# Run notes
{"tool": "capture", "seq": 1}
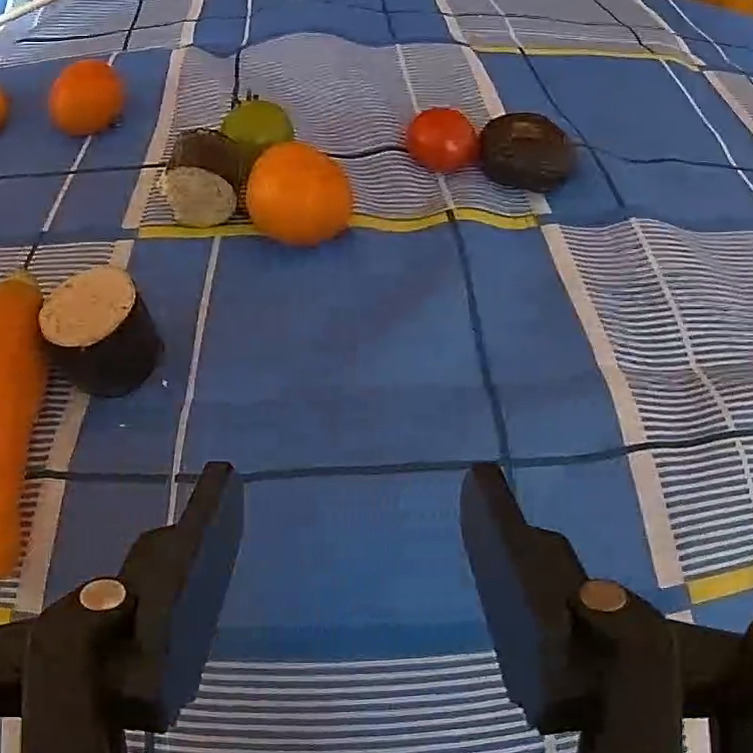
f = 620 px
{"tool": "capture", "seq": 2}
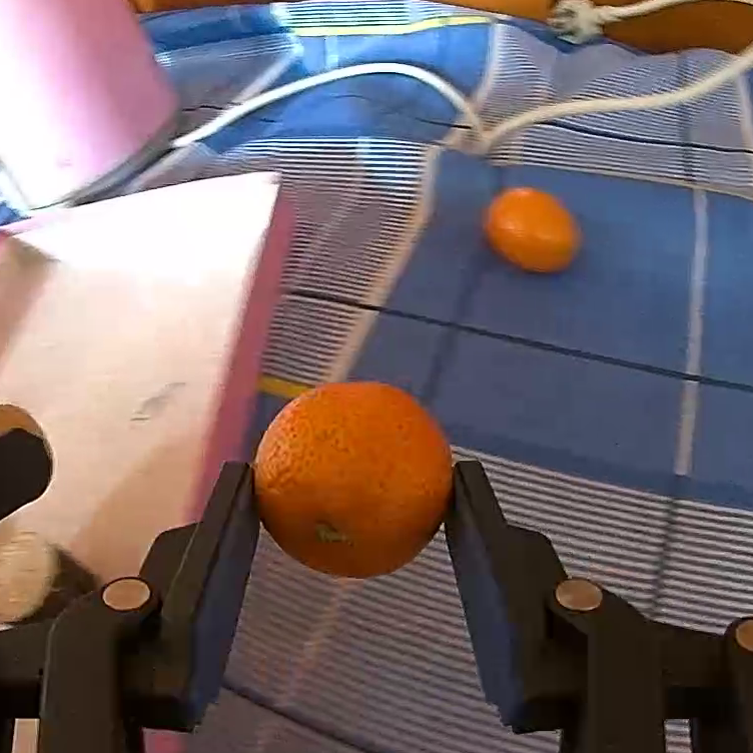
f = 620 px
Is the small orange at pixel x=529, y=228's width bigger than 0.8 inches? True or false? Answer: true
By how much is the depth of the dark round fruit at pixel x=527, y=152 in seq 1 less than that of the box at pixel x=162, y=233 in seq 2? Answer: 2.4 inches
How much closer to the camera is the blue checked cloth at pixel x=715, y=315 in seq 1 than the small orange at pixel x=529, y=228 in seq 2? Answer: 1.4 inches
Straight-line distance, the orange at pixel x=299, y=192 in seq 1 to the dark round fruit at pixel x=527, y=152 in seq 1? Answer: 3.9 inches
